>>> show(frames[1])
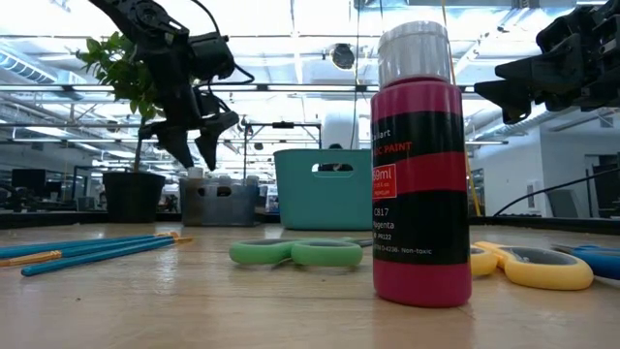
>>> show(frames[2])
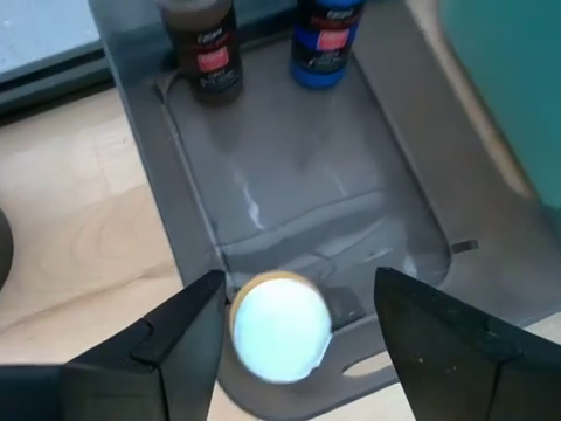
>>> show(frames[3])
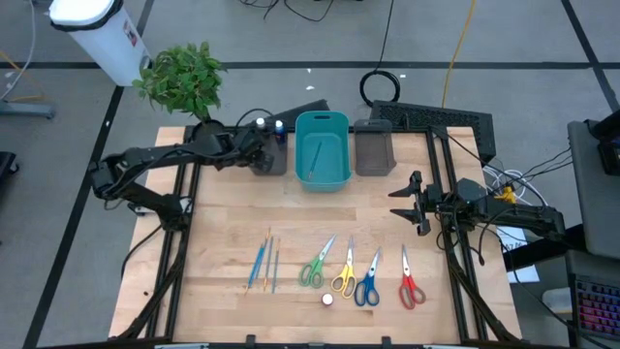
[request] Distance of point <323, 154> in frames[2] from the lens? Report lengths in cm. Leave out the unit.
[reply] 22.5
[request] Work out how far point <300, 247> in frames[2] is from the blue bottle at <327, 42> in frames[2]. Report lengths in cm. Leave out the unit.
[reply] 10.8
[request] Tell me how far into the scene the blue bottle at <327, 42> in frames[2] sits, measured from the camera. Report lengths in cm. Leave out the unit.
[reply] 19.3
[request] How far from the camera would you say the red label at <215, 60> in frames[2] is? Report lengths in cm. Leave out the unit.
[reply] 19.0
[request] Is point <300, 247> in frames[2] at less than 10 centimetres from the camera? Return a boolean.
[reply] False
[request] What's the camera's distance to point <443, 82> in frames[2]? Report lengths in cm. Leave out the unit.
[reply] 23.8
